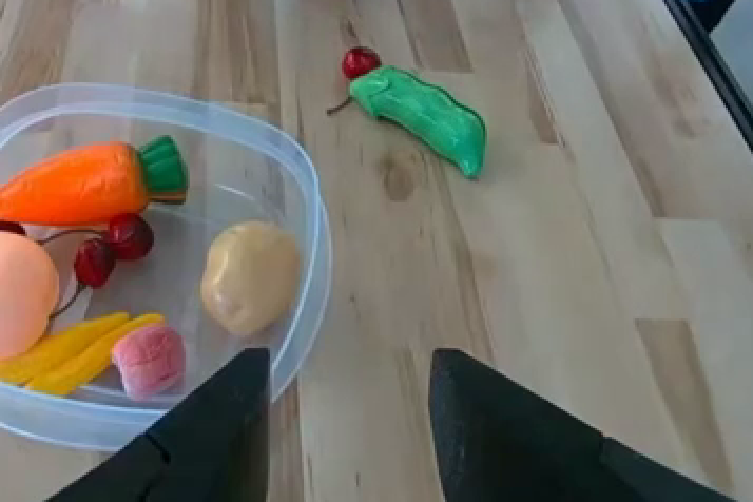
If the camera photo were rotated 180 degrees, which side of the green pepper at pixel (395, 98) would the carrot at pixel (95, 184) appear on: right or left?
Right.
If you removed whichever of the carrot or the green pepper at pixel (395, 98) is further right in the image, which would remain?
The carrot.
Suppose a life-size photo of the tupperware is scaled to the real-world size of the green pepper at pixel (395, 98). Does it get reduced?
Yes.
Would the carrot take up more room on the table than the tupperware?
No.
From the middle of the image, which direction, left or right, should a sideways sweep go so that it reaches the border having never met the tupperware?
Right.
